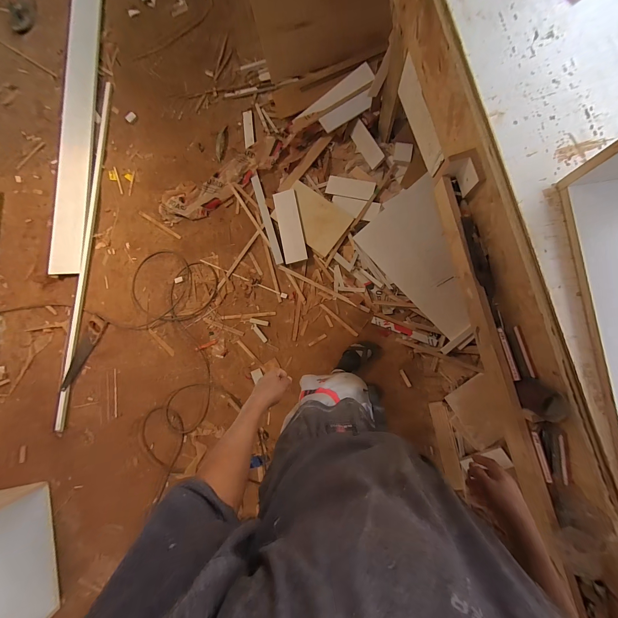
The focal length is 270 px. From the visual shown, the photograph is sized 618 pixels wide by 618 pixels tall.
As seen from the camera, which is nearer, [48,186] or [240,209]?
[240,209]

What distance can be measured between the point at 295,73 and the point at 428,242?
3.533ft

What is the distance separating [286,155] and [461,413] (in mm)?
1409

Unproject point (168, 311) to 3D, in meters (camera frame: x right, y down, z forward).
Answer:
(-0.721, 0.011, 1.379)

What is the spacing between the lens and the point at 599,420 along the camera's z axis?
16.68 inches

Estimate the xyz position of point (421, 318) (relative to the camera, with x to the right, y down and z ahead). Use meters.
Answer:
(0.499, 0.042, 1.196)

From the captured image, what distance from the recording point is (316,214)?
128.6 cm

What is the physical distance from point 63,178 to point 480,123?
201.0cm

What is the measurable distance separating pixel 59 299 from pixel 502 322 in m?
1.990

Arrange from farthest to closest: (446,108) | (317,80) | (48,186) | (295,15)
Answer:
1. (48,186)
2. (317,80)
3. (295,15)
4. (446,108)

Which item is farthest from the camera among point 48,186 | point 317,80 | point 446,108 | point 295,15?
point 48,186

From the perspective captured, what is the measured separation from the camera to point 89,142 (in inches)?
60.16

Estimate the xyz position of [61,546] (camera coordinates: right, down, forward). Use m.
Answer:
(-1.199, 1.149, 1.303)

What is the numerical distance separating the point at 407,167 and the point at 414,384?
38.44 inches

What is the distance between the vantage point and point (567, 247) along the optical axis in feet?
1.469

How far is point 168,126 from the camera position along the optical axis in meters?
1.492

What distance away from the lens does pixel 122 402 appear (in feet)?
4.360

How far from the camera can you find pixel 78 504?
52.04 inches

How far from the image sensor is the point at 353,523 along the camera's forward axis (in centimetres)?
19.7

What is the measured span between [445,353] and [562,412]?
56.1cm

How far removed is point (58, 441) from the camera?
131.7 centimetres

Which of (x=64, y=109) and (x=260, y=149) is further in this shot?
(x=64, y=109)
